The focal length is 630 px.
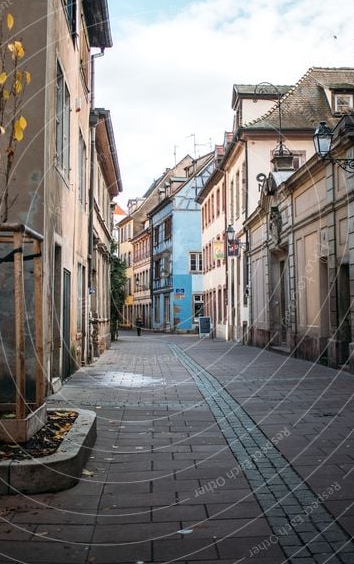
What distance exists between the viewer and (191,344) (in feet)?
97.0

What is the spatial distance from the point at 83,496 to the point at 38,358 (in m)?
1.29

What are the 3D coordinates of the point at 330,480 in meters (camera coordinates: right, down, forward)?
(1.26, 1.63, 5.22)

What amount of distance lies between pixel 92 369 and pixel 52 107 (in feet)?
24.5

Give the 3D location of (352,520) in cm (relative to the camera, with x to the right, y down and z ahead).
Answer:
(118, 160, 426)

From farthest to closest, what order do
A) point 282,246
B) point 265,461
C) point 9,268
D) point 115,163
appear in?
point 115,163, point 282,246, point 9,268, point 265,461

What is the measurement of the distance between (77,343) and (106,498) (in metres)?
10.3

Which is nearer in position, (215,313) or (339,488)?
(339,488)

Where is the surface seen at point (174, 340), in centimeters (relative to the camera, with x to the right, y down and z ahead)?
(-14, 324, 3514)

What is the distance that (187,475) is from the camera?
17.9 feet

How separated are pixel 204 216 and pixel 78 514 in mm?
38939

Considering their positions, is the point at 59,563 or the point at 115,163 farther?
the point at 115,163

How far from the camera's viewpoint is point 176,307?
5093 centimetres

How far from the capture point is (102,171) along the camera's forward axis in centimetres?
2405

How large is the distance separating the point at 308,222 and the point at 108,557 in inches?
571

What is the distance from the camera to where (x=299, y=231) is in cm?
1843

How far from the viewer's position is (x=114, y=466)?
5795 millimetres

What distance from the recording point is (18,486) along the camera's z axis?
4786 mm

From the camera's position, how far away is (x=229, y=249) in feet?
92.0

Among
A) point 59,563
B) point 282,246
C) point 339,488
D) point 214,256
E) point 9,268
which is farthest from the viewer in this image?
point 214,256

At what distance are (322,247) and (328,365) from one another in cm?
295

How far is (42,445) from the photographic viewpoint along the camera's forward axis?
5.42 metres

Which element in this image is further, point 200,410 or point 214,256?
point 214,256
